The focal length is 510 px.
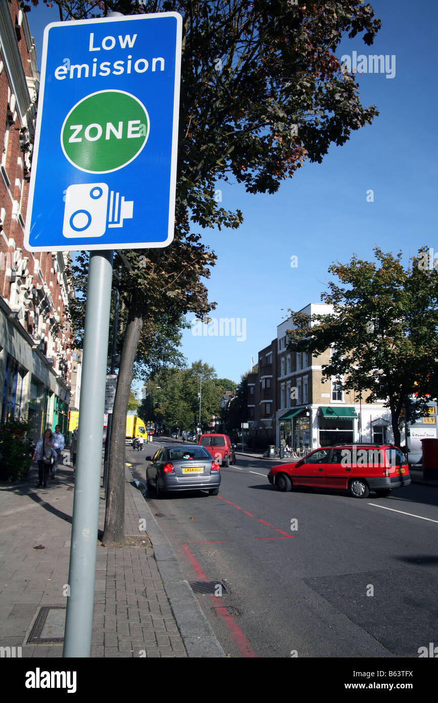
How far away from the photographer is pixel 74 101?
245 centimetres

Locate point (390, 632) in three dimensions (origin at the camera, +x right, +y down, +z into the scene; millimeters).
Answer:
(1599, 2621, 4730)

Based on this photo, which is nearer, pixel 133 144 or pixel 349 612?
pixel 133 144

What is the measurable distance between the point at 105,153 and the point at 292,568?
633 cm

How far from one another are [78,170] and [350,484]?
14346 millimetres

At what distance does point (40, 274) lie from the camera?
24125 mm

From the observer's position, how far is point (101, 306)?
224 centimetres

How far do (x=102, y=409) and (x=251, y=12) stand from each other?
338 inches

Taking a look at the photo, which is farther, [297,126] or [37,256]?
[37,256]

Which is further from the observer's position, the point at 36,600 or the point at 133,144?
the point at 36,600

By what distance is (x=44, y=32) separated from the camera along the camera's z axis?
256 cm

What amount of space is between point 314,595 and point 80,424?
483 centimetres

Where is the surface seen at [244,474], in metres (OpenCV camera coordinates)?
(1.21, 5.82, 24.09)

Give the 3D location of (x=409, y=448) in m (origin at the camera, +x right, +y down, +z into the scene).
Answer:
(11.40, 5.83, 30.41)

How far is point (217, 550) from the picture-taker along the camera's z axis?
27.0 feet

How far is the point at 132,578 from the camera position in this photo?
6109 millimetres

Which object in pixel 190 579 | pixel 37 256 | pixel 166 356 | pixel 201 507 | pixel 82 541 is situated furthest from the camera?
pixel 166 356

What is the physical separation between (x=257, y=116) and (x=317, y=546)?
732 cm

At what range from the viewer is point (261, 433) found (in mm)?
60125

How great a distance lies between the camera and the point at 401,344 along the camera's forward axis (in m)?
24.0

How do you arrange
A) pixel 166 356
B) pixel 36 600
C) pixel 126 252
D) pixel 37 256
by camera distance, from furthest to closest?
pixel 166 356
pixel 37 256
pixel 126 252
pixel 36 600

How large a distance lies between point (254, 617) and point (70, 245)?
14.6 ft

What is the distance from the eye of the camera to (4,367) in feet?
56.1
